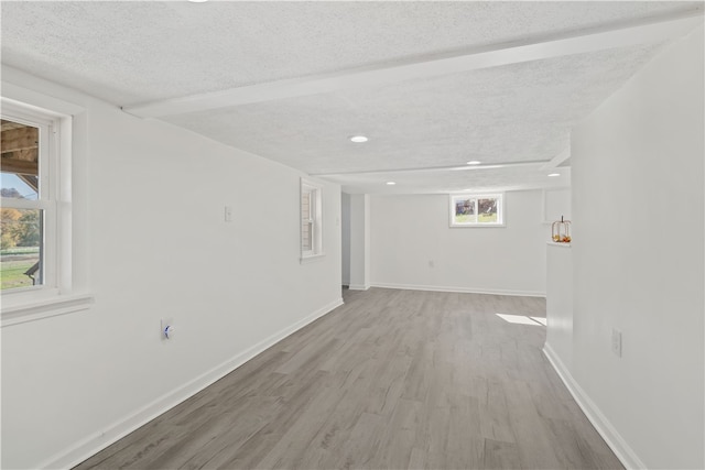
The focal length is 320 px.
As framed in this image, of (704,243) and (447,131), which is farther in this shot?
(447,131)

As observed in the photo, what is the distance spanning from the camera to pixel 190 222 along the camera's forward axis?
8.57ft

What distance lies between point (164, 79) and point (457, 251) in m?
6.28

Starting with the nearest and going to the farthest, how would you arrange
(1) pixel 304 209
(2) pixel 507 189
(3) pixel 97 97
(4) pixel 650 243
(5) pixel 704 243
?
(5) pixel 704 243 → (4) pixel 650 243 → (3) pixel 97 97 → (1) pixel 304 209 → (2) pixel 507 189

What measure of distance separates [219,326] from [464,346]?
265 cm

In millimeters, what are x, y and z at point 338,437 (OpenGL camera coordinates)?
(-88, -1297, -2074)

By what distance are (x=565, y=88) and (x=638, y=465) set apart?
2.05 metres

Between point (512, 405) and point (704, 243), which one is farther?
point (512, 405)

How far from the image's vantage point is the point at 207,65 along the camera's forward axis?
155 centimetres

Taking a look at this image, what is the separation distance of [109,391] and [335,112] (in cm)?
230

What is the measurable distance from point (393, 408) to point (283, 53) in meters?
2.39

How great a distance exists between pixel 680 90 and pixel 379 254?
6.30 m

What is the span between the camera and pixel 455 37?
1.31m

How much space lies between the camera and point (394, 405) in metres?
2.45

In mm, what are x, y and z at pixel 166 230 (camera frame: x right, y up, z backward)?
(-1385, 33, -2418)

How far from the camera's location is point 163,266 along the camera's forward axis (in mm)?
2400

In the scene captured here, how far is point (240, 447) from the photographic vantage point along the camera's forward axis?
1985mm

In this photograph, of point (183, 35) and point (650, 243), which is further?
point (650, 243)

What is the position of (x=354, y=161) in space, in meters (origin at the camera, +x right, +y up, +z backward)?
(0.02, 0.84, -3.71)

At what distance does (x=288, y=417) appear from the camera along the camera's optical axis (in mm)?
2289

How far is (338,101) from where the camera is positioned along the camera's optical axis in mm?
2033

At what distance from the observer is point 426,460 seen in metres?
1.86

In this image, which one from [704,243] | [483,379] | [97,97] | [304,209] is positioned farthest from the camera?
[304,209]
